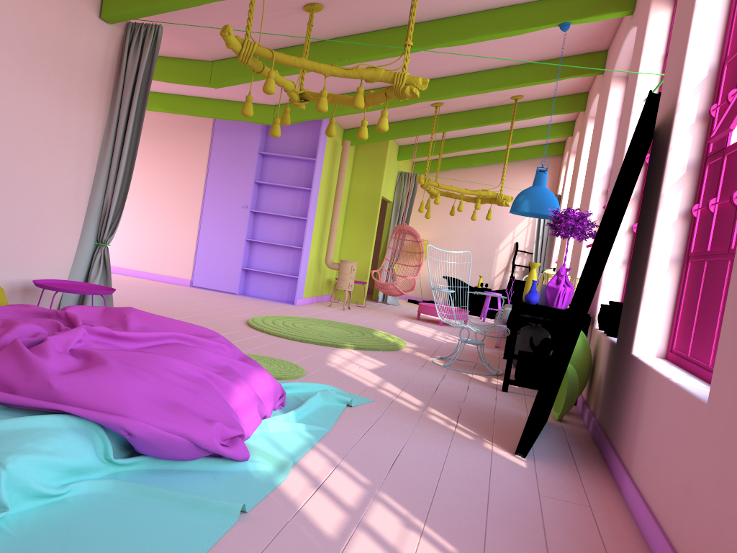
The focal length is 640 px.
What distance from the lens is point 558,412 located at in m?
4.98

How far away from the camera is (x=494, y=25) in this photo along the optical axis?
6.67 m

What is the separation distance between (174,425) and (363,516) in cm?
87

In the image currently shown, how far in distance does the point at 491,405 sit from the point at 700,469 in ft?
9.12

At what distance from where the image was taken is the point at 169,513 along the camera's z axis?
2377 mm

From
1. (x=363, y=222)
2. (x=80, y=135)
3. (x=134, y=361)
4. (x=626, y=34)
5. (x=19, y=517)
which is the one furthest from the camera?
(x=363, y=222)

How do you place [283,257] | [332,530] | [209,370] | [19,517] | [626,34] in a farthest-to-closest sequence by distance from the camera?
[283,257] → [626,34] → [209,370] → [332,530] → [19,517]

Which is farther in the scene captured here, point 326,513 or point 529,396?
point 529,396

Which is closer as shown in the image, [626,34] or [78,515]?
[78,515]

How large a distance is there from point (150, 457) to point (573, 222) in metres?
4.22

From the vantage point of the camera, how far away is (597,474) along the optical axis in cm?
371

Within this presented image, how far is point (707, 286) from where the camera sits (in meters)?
3.36

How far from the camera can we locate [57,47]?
4.99m

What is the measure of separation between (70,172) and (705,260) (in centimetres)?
480

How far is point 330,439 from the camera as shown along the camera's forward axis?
358 centimetres

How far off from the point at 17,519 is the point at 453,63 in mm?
7457

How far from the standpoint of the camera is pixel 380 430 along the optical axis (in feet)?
12.8

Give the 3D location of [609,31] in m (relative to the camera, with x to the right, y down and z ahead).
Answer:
(2.90, -3.03, 7.67)

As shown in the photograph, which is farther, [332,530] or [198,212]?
[198,212]

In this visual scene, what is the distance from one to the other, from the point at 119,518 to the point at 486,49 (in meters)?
7.11

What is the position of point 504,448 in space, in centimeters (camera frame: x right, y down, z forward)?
(84, 101, 393)

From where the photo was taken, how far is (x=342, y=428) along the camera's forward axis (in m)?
3.84

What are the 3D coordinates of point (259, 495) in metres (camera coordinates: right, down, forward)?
(-0.46, 0.88, 2.67)
